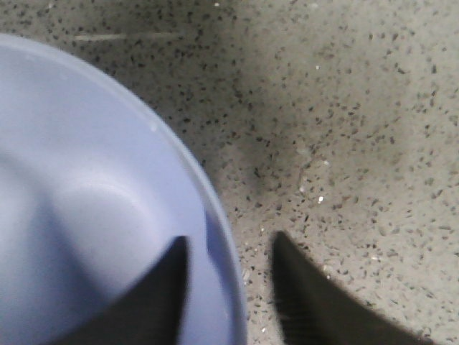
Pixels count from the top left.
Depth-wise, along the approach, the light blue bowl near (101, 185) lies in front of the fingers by 3.9 centimetres.
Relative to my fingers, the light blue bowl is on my left.
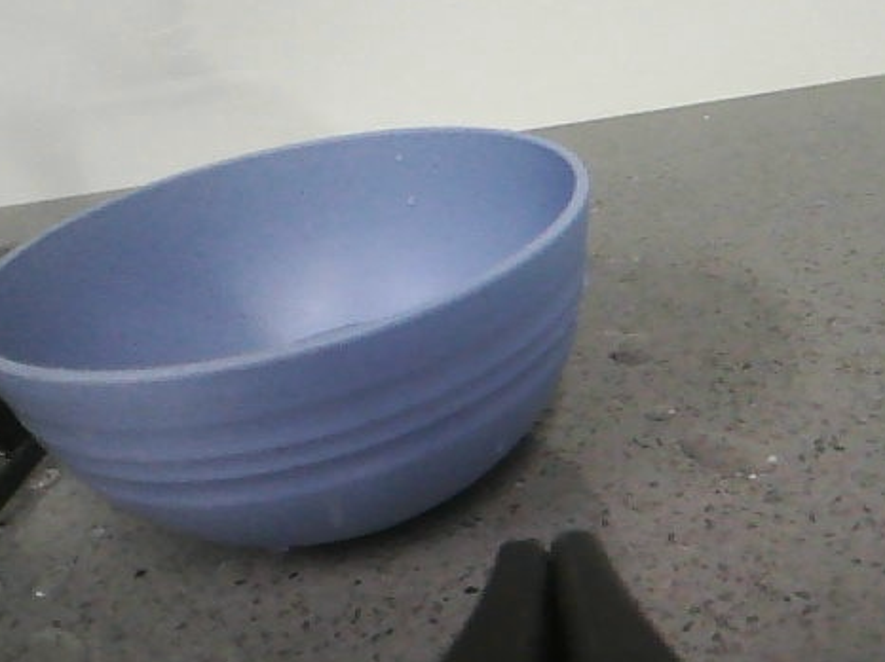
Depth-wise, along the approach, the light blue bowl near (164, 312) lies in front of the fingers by 16.5 centimetres.
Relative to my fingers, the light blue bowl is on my left.
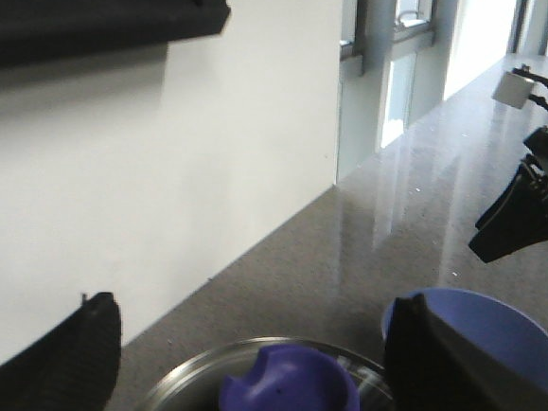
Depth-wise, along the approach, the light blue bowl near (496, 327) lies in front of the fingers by 28.4 centimetres.
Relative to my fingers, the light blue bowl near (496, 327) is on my right.
